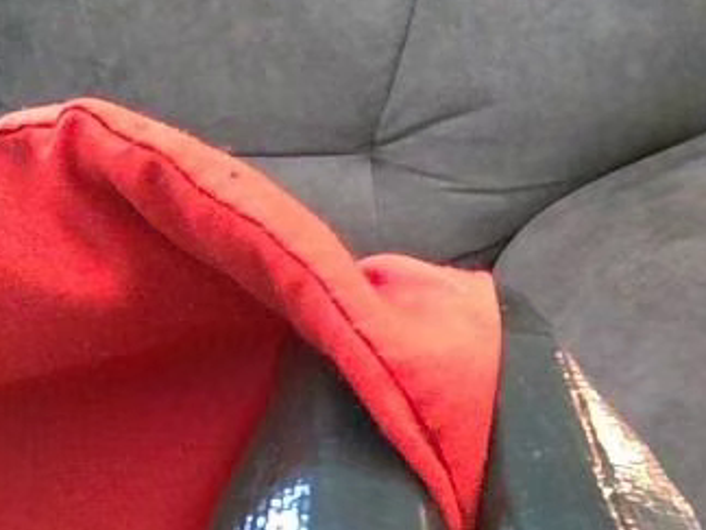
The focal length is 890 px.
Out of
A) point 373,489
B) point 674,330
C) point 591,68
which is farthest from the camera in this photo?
point 591,68

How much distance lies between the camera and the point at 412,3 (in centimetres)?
75.1

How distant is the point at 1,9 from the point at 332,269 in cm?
84.5

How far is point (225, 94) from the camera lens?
0.78 m

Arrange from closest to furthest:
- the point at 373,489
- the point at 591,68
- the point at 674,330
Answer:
the point at 373,489, the point at 674,330, the point at 591,68

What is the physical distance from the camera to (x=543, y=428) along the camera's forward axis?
0.202 ft

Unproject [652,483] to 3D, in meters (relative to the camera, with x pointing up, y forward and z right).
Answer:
(-0.015, 0.061, 0.020)

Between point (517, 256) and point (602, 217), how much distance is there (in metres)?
0.07

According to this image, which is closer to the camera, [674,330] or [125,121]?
[125,121]

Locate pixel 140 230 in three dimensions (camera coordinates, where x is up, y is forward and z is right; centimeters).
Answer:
(0.3, 7.7, -1.9)

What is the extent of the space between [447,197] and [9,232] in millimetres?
704

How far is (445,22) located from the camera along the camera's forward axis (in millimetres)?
748

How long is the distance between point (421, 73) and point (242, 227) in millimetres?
708

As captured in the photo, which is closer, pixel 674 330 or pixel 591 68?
pixel 674 330

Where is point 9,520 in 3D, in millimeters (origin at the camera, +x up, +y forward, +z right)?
(-30, 99, -41)

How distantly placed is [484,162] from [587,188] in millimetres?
86

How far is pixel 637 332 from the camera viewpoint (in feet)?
1.85

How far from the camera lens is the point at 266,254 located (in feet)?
0.22

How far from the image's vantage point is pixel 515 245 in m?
0.76

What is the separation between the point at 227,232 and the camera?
68 millimetres

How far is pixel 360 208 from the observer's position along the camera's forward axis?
0.78 metres

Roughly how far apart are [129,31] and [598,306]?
1.518 ft
